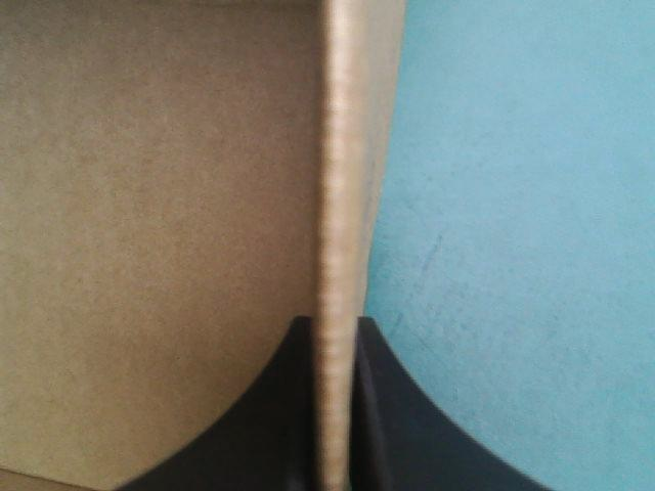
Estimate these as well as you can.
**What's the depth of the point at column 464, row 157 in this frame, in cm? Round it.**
32 centimetres

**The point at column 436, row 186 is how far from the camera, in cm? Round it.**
32 centimetres

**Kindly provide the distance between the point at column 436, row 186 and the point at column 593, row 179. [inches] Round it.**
4 inches

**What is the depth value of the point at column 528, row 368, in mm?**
290 millimetres

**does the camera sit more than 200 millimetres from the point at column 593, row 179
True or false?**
true

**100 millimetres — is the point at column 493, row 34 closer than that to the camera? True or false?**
false

